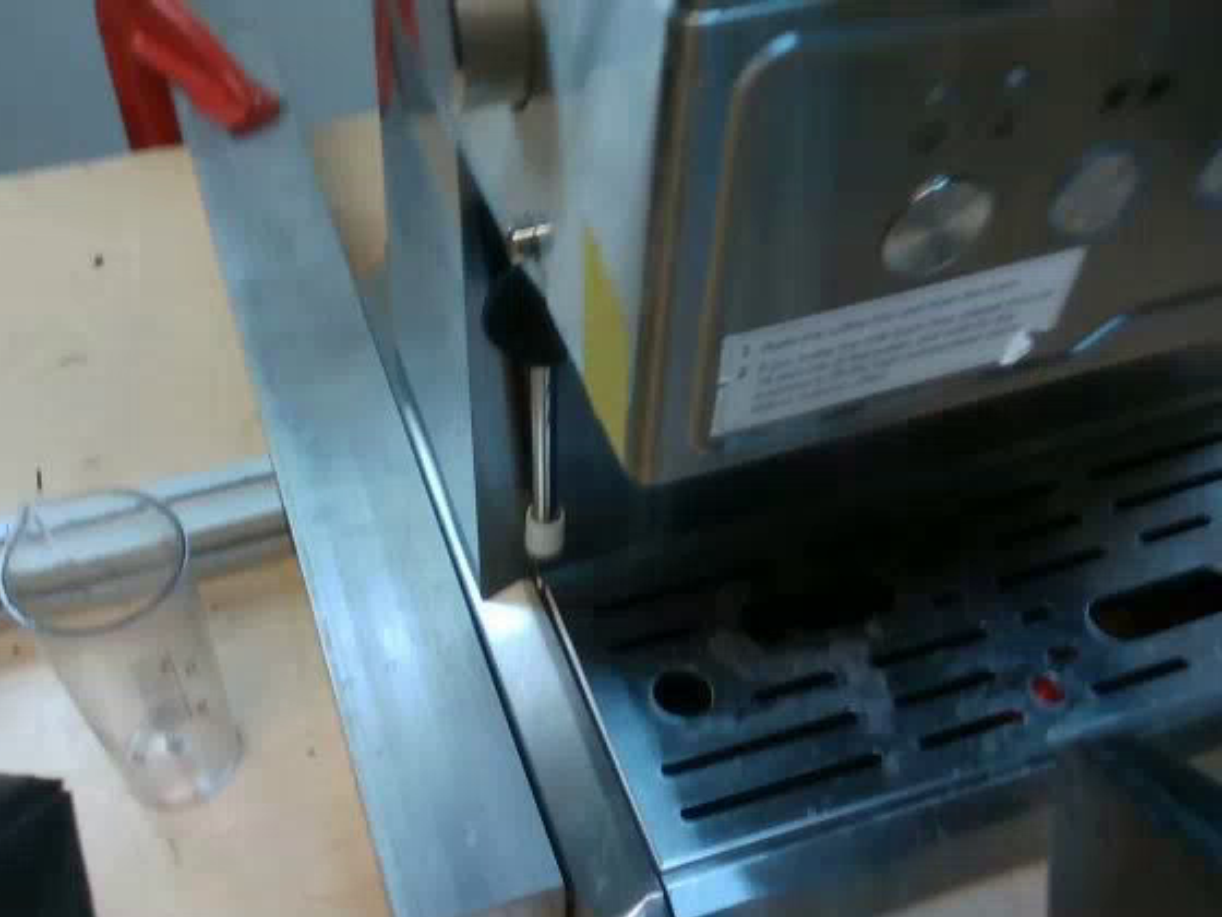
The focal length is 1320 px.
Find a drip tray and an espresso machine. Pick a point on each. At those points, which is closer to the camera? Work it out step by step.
Drip tray: pixel (836, 708), depth ~ 41.9 cm
Espresso machine: pixel (801, 361), depth ~ 23.5 cm
Comparison: 23.5 < 41.9
Answer: espresso machine
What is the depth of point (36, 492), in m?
0.546
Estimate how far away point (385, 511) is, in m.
0.474
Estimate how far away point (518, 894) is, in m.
0.387
